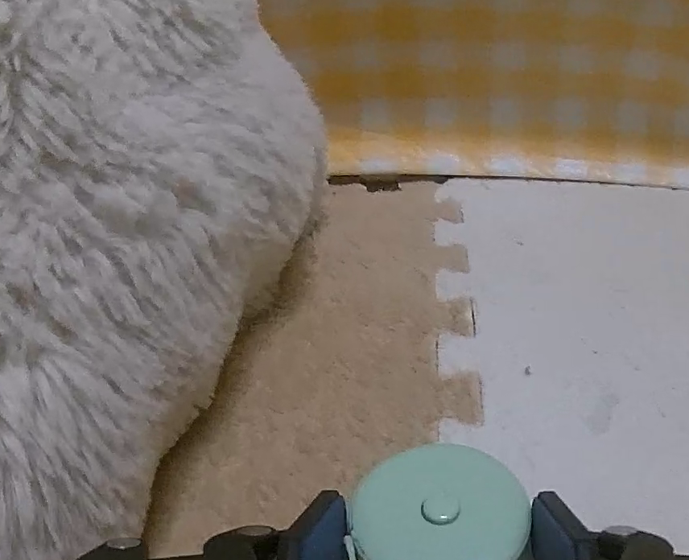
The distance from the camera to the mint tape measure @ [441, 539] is 5.3 inches.
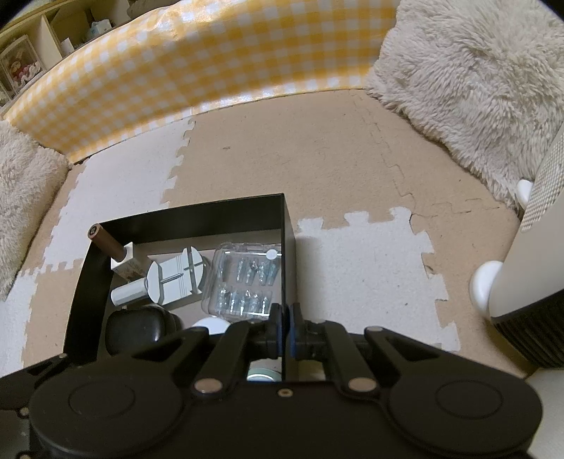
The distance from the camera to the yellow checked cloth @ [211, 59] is 12.9 inches.
